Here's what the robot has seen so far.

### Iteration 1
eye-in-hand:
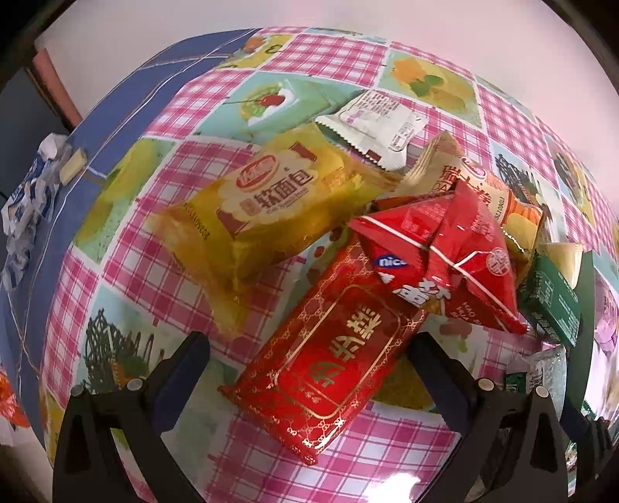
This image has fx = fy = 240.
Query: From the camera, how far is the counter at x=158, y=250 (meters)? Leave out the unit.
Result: 0.123
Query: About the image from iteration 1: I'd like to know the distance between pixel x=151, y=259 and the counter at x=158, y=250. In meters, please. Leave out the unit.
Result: 0.007
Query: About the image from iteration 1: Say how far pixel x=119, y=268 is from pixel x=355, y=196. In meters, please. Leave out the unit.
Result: 0.148

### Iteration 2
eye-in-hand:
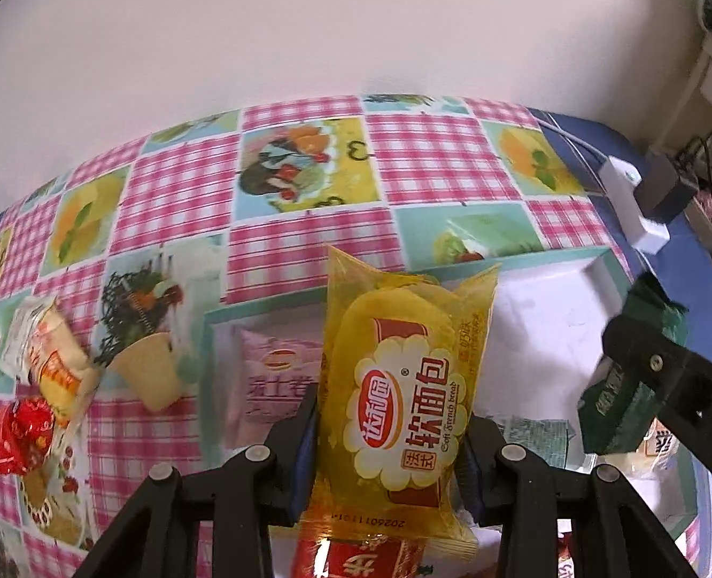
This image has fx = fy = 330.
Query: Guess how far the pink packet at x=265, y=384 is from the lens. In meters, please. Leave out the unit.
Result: 0.143
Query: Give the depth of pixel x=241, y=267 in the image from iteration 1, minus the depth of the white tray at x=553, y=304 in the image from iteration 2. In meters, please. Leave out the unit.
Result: -0.118

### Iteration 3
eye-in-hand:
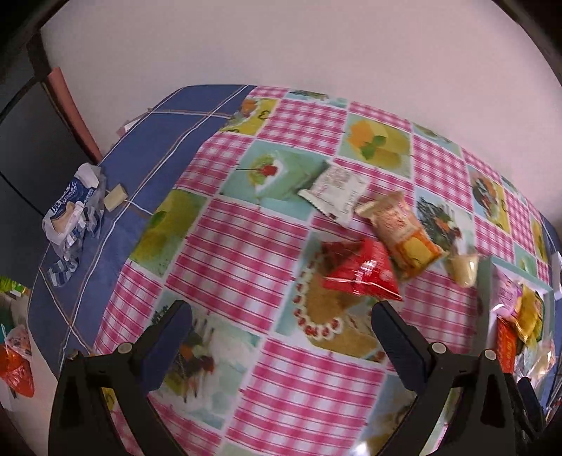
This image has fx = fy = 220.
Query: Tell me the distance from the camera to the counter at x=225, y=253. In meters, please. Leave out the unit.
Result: 0.221
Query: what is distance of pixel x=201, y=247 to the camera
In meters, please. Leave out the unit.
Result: 0.225
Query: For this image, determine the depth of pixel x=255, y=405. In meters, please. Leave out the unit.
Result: 0.156
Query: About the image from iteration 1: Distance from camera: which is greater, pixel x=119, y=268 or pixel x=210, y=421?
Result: pixel x=119, y=268

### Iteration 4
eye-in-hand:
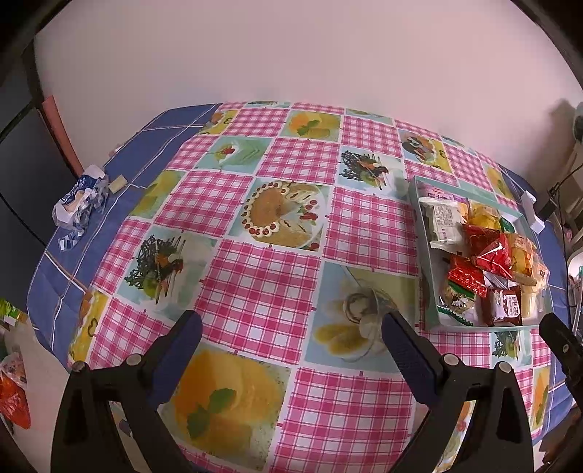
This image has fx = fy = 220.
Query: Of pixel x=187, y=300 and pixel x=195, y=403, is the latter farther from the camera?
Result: no
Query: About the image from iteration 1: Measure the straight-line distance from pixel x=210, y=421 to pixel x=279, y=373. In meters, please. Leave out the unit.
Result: 0.052
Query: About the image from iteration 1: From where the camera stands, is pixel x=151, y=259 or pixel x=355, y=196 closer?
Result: pixel x=355, y=196
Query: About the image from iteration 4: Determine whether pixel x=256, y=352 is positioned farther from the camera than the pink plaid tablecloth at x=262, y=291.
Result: no
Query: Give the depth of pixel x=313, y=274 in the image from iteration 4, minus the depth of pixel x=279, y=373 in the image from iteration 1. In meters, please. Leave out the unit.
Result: 0.151
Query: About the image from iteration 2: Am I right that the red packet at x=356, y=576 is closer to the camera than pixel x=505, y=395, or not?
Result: yes
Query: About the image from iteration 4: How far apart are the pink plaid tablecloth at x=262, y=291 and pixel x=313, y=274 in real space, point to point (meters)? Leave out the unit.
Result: 0.058
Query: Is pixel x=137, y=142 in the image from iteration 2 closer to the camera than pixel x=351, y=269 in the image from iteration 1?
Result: no
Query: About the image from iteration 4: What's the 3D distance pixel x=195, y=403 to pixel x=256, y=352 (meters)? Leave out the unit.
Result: 0.085
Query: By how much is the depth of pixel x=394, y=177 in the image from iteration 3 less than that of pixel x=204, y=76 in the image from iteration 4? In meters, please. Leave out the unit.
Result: 0.185
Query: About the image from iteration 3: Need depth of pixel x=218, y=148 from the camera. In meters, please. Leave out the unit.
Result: 0.292
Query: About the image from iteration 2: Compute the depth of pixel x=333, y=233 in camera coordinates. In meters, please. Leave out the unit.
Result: 0.232
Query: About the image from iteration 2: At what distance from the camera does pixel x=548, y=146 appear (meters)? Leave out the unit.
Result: 0.304
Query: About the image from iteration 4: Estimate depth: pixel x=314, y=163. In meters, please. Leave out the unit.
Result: 0.342
